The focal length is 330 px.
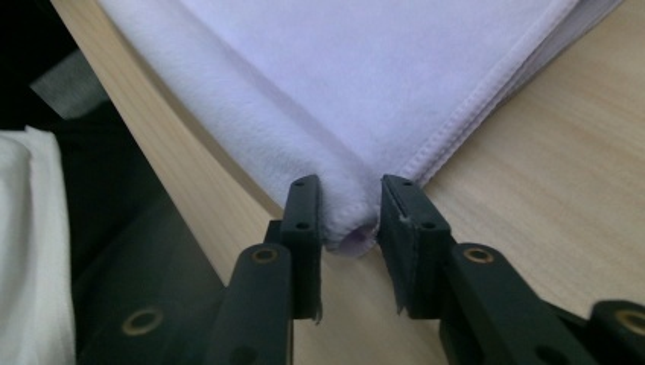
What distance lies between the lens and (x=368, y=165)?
131 millimetres

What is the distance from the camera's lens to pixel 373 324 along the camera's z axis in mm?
123

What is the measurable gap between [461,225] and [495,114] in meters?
0.048

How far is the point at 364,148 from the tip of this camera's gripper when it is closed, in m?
0.033

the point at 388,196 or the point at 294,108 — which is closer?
the point at 388,196

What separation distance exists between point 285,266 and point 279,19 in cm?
17.1

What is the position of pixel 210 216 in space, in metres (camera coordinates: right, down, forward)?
(-0.057, 0.018, 0.168)

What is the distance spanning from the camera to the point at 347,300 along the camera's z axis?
0.132 meters

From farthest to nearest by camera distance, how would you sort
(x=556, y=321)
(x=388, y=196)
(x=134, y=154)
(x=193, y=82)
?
(x=134, y=154) → (x=193, y=82) → (x=388, y=196) → (x=556, y=321)

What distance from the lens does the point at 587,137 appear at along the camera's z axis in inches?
4.80

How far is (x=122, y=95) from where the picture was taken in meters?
0.232

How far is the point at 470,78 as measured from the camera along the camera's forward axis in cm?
13.3

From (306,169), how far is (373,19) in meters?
0.098

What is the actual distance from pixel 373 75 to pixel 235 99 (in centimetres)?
6.9

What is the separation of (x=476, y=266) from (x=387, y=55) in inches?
4.89

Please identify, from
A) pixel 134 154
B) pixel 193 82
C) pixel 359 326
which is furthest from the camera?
pixel 134 154

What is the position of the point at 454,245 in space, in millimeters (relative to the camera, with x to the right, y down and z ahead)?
(29, 14, 71)

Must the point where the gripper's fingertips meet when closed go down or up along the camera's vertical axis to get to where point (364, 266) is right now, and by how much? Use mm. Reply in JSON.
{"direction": "down", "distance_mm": 28}

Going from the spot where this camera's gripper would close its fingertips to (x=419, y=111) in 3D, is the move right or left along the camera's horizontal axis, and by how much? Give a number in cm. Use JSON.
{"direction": "right", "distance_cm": 3.2}

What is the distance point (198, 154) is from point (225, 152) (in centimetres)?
1.8

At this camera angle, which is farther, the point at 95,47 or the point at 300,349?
the point at 95,47

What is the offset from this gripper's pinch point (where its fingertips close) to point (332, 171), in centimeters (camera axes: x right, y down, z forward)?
(-0.5, -1.0, 0.2)

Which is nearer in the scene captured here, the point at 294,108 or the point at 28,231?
the point at 294,108

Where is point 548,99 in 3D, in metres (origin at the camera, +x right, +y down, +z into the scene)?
(0.091, -0.033, 0.132)

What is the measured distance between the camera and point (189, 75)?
182 mm

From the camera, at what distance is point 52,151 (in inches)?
10.20

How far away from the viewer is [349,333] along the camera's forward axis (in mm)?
127
